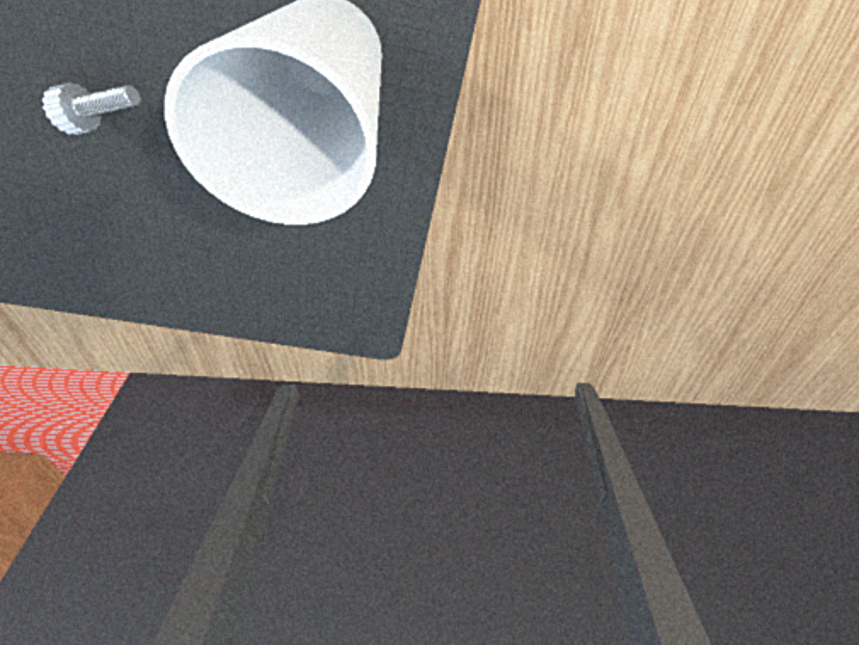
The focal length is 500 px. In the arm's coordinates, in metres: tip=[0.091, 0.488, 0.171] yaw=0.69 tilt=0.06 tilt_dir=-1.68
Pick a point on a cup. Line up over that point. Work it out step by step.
Cup: at (283, 111)
Spot straight below the gripper: (454, 111)
Offset right in the image ≈ -0.078 m
Offset up in the image ≈ 0.012 m
Image right, in the arm's axes = (cos(yaw), sin(yaw)) = (cos(0.69), sin(0.69)) = (0.771, 0.637)
Image up, in the arm's axes = (-sin(yaw), cos(yaw)) = (-0.637, 0.771)
Move = offset right × image right + offset up × image up = -0.078 × (0.771, 0.637) + 0.012 × (-0.637, 0.771) = (-0.068, -0.040) m
New position = tip + move = (0.091, 0.488) + (-0.068, -0.040) = (0.023, 0.448) m
Length of the move = √((-0.068)² + (-0.040)²) = 0.079 m
Lined up before the move (within 0.02 m)? 0.079 ≥ 0.02, so no
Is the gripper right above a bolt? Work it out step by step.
Bolt: at (84, 106)
Spot straight below the gripper: (454, 111)
Offset right in the image ≈ -0.182 m
Offset up in the image ≈ 0.007 m
Image right, in the arm's axes = (cos(yaw), sin(yaw)) = (cos(0.69), sin(0.69)) = (0.771, 0.637)
Image up, in the arm's axes = (-sin(yaw), cos(yaw)) = (-0.637, 0.771)
Move = offset right × image right + offset up × image up = -0.182 × (0.771, 0.637) + 0.007 × (-0.637, 0.771) = (-0.145, -0.111) m
New position = tip + move = (0.091, 0.488) + (-0.145, -0.111) = (-0.054, 0.377) m
Length of the move = √((-0.145)² + (-0.111)²) = 0.183 m
Lined up (within 0.02 m)? 0.183 ≥ 0.02, so no
